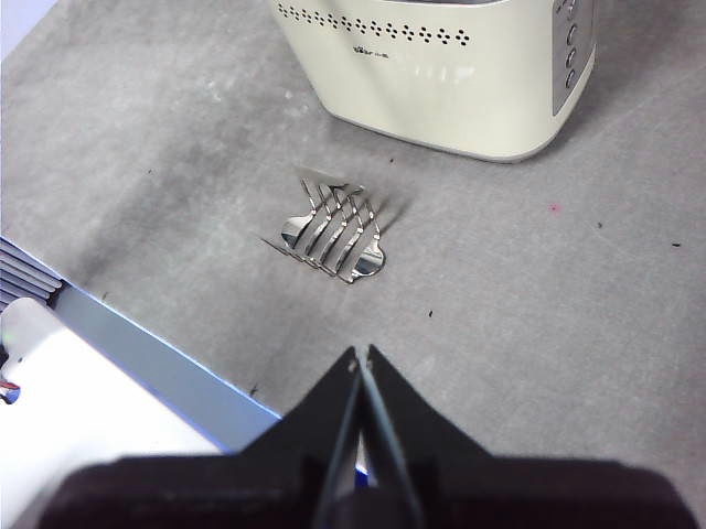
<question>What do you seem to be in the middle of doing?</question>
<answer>Probably reaching for the metal object</answer>
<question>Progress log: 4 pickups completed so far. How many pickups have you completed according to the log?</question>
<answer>4 pickups</answer>
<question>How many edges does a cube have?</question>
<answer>12 edges</answer>
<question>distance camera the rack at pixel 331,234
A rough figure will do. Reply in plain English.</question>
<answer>The rack at pixel 331,234 is at a depth of 47 cm.</answer>
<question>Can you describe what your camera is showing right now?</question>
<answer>A shiny metal object with several curved bars sits on a mottled grey surface, with a cream toaster-like appliance behind it. My dark gripper fingers are at the bottom of the view, and a white and blue-edged object is at the lower left. A few small dark specks and a red spot are scattered on the surface.</answer>
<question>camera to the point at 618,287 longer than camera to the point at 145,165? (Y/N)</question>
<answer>N</answer>
